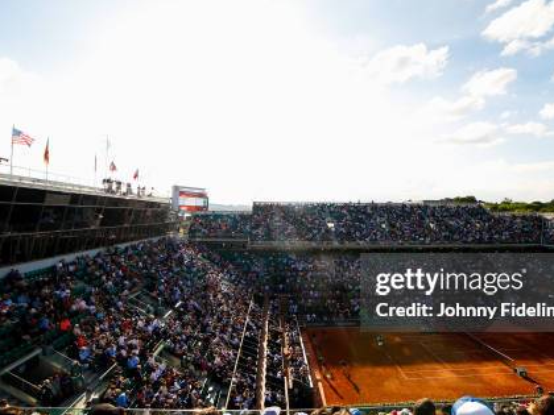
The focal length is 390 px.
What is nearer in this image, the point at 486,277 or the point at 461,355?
the point at 461,355

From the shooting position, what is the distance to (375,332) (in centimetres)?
3483

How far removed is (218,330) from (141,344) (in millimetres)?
7198

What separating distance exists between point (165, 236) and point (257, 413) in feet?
110

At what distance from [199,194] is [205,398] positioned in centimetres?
4541

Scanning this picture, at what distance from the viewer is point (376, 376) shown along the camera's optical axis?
26355 millimetres

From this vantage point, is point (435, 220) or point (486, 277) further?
point (435, 220)

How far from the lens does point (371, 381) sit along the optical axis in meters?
25.6

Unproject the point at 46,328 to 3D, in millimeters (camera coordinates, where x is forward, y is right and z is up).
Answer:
(14570, -8512, -4505)

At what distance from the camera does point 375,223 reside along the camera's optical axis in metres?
50.7

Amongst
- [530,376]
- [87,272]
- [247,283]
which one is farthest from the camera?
[247,283]

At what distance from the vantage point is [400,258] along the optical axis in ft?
150

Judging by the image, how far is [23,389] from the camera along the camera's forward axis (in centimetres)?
1213

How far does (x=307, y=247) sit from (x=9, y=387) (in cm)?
3532

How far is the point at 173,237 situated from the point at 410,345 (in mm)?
26323

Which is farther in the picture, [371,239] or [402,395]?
[371,239]

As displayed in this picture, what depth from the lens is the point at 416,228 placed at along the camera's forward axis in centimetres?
4985

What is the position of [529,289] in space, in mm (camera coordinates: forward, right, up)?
(42050, 28031, -9106)

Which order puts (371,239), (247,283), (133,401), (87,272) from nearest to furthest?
(133,401) → (87,272) → (247,283) → (371,239)

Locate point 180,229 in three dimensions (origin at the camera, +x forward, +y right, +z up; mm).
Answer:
(49181, -12231, -2876)

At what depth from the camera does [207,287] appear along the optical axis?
29.6m

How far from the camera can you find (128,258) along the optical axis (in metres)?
26.3

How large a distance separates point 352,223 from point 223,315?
2799 cm
